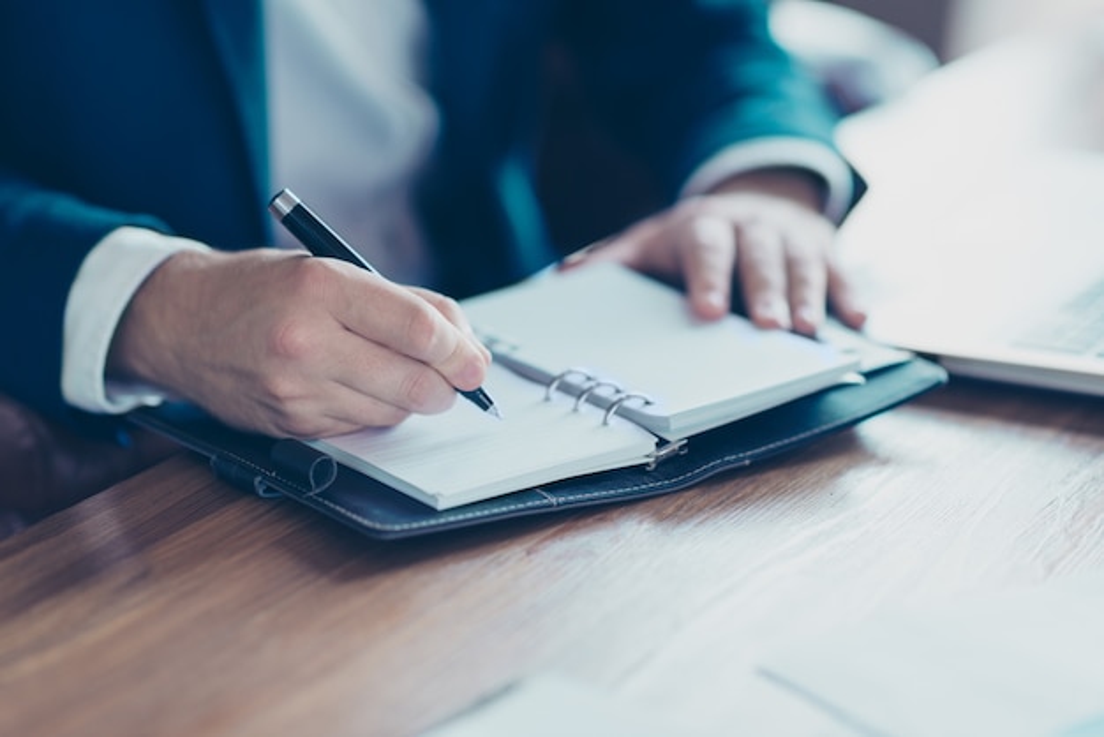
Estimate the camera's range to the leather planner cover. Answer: 51.5 cm.
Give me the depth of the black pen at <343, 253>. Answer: 54.4 cm.
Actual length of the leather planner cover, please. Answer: 24.3 cm.
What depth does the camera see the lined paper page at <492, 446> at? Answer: 52.3 cm.
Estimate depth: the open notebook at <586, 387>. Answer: 55.4 cm.
